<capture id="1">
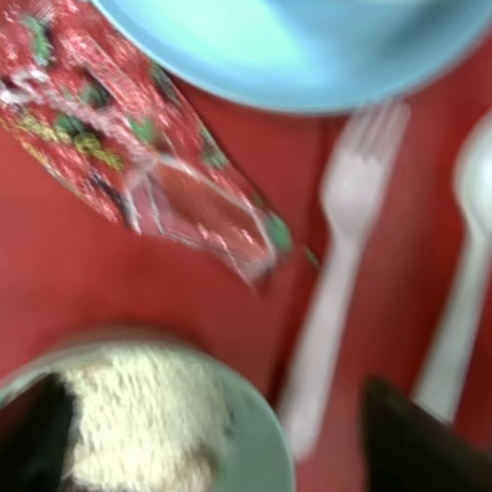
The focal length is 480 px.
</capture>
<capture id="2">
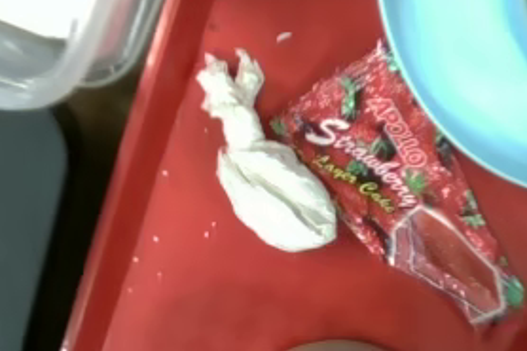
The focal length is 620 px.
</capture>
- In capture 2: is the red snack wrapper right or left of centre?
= right
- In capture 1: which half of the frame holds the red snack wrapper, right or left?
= left
